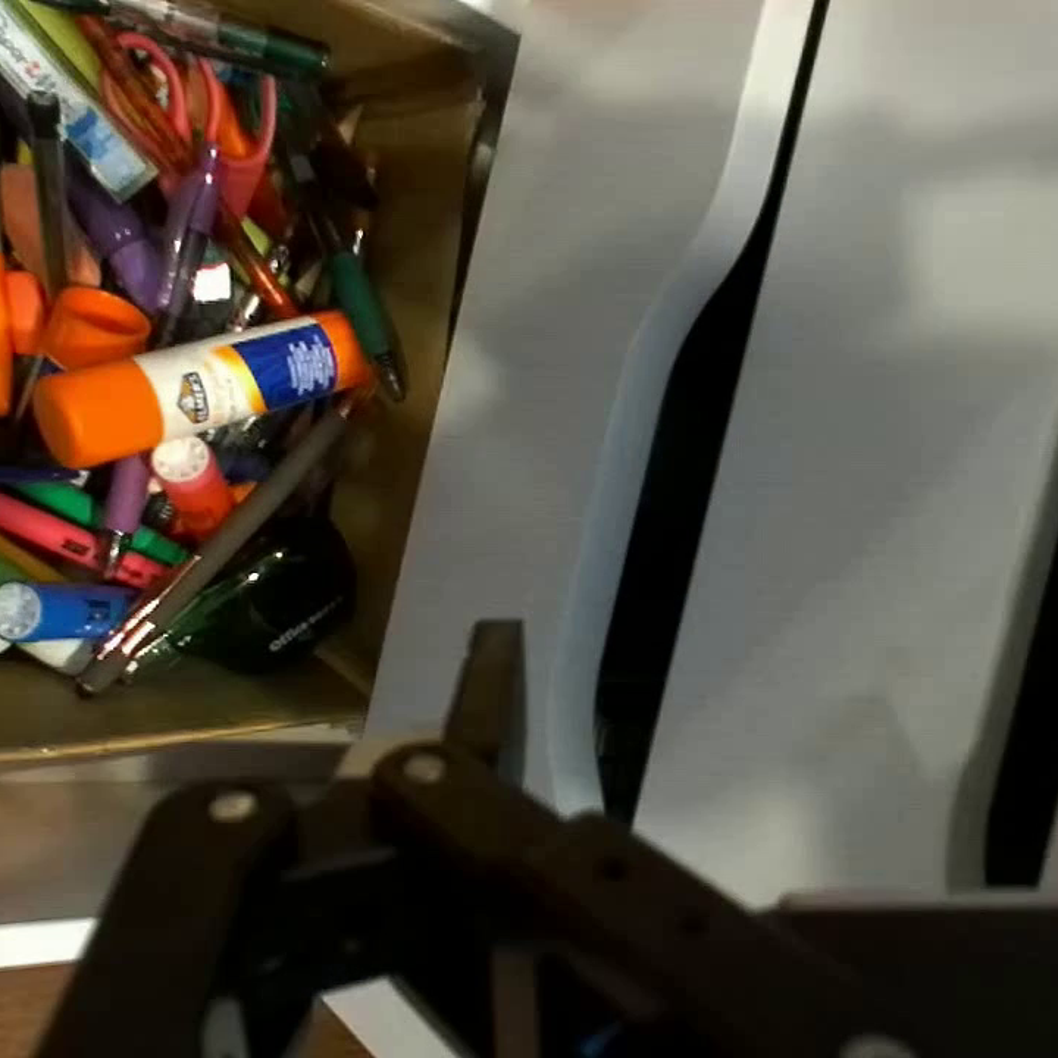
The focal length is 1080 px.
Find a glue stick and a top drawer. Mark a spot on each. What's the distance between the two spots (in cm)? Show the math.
Glue stick: at (207, 387), depth ≈ 32.4 cm
Top drawer: at (883, 368), depth ≈ 23.9 cm
Offset across the image ≈ 18.2 cm
Depth offset = 32.4 - 23.9 = 8.5 cm
Total distance = sqrt(offset across the image^2 + depth offset^2) = sqrt(18.2^2 + 8.5^2) = 20.1 cm
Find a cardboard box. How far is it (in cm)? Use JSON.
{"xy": [30, 733], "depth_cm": 31.6}
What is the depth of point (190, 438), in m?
0.336
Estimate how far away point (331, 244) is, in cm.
36.3
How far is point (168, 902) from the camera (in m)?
0.095
